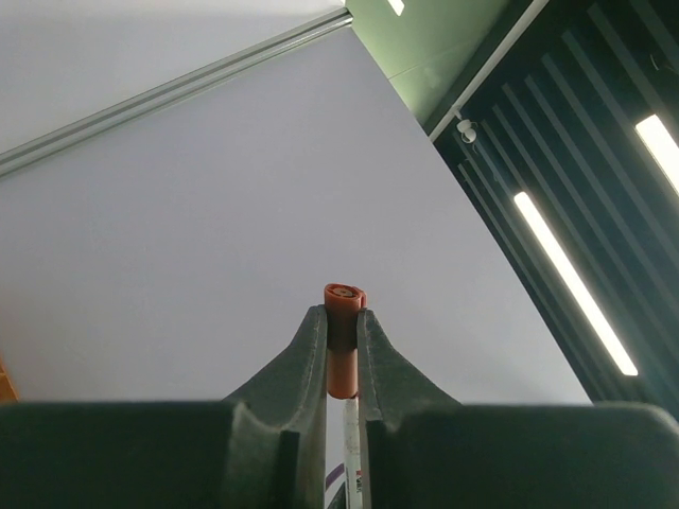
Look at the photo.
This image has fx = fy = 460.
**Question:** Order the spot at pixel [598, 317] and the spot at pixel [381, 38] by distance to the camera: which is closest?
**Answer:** the spot at pixel [381, 38]

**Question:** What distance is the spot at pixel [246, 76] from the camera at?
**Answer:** roughly 37.3 inches

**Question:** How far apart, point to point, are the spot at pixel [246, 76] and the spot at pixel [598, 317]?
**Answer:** roughly 94.9 inches

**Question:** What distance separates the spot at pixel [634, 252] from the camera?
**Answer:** roughly 84.6 inches

